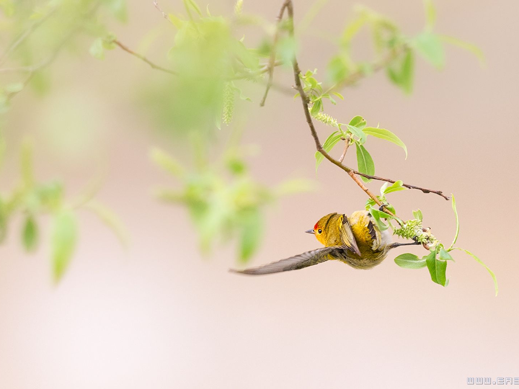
Going straight from the bird at pixel <340, 244> to the thin brown branch at pixel <405, 185> covers 8 cm.
The distance from the camera to the bird at pixel <340, 244> is 41 cm.
Comparing how far the thin brown branch at pixel <405, 185> and pixel <52, 22> are from the camera, the nearer is pixel <52, 22>.
In camera coordinates, pixel <39, 203> has a depth of 21 cm.
